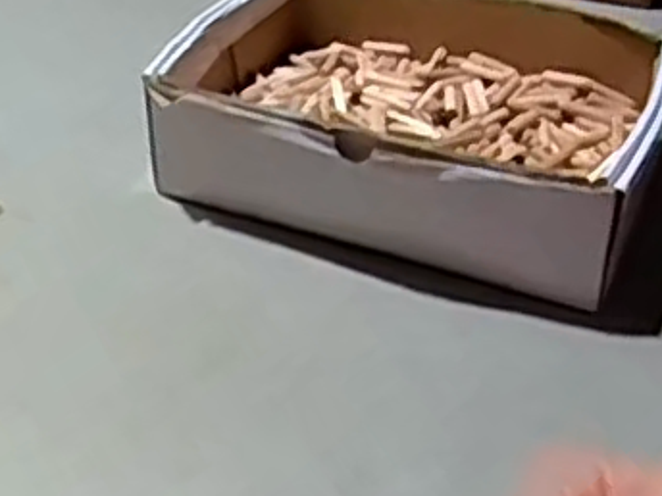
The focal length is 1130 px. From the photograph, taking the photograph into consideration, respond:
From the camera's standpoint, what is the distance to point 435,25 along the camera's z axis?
2.119ft

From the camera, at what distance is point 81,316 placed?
0.502 meters

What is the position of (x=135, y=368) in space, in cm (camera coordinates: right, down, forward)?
(-8.1, 4.9, 47.0)

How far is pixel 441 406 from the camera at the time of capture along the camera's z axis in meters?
0.463

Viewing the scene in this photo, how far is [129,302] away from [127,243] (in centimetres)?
5.0

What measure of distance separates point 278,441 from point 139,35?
1.230 ft

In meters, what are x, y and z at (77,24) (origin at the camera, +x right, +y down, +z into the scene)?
(-0.169, -0.150, 0.740)

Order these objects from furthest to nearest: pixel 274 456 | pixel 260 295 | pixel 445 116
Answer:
pixel 445 116
pixel 260 295
pixel 274 456

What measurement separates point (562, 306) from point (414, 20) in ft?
0.713

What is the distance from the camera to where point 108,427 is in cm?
44.4

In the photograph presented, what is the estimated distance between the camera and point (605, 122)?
60.0 cm

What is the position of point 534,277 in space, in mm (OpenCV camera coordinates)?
(94, 13, 527)

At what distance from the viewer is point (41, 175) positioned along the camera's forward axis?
601 mm

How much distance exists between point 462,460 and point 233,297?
0.434 ft

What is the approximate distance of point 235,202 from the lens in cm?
56.9

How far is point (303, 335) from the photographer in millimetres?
491

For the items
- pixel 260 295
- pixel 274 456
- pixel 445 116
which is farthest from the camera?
pixel 445 116

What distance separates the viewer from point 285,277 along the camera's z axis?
52.8 centimetres

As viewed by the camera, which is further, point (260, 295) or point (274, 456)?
point (260, 295)

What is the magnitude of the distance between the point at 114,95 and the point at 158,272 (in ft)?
0.579

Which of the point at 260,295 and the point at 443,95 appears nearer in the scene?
the point at 260,295

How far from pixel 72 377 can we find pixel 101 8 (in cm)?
36.5
